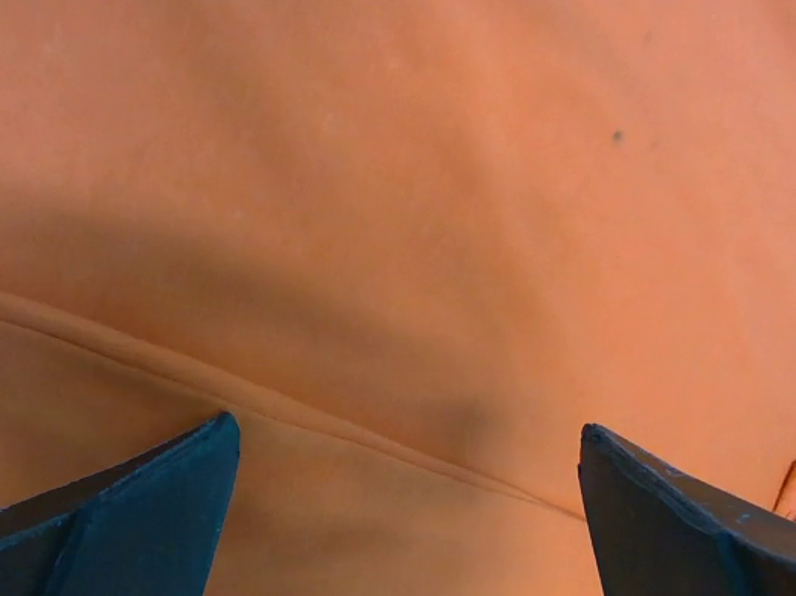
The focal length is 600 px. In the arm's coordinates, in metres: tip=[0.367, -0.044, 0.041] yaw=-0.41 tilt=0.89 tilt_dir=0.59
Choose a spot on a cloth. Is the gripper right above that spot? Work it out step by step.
Cloth: at (426, 233)
Where the gripper would land: (353, 410)
Offset right in the image ≈ 0.022 m
Offset up in the image ≈ 0.051 m
Image right, in the arm's axes = (cos(yaw), sin(yaw)) = (cos(-0.41), sin(-0.41)) = (0.917, -0.399)
Image up, in the arm's axes = (-sin(yaw), cos(yaw)) = (0.399, 0.917)
Move = offset right × image right + offset up × image up = 0.022 × (0.917, -0.399) + 0.051 × (0.399, 0.917) = (0.041, 0.038) m
New position = tip + move = (0.367, -0.044) + (0.041, 0.038) = (0.408, -0.006) m
Length of the move = √(0.041² + 0.038²) = 0.056 m
Lined up (within 0.02 m)? 0.056 ≥ 0.02, so no
